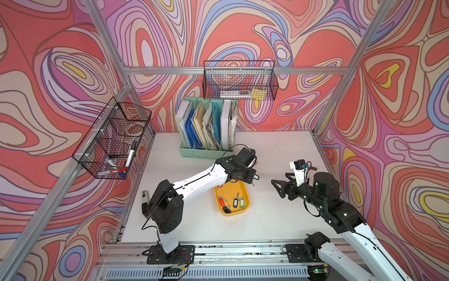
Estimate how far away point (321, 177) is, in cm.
53.7
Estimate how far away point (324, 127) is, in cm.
117.2
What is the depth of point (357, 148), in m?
0.87
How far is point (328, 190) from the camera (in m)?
0.51
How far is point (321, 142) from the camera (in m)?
1.22
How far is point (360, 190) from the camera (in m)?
0.85
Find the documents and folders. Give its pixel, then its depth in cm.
(203, 125), 94.4 cm
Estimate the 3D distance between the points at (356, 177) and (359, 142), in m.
0.18
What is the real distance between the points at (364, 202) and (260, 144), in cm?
62.0
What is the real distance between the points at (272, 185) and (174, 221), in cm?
39.8
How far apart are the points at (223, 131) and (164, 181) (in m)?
0.57
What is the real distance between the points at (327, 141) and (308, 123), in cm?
18.4
